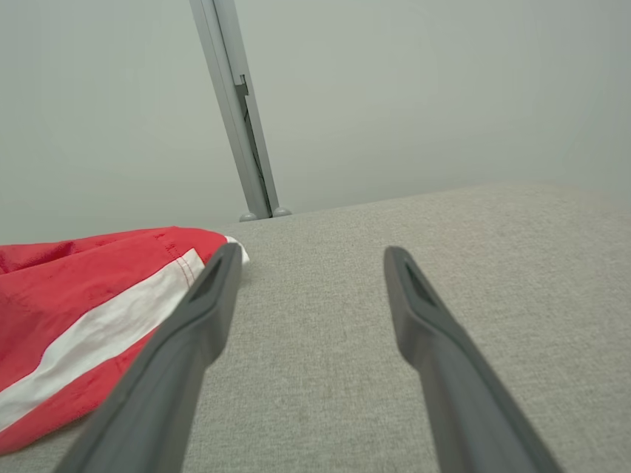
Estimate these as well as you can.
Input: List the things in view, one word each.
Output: Cloth, table, post, wall, gripper
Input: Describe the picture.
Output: Two dark gripper fingers reach over a grey surface with a piece of material lying at the left and a metal upright standing behind against a pale wall.
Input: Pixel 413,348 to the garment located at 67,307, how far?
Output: About 0.243m
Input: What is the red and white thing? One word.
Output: Fabric
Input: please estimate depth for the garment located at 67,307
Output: About 0.236m
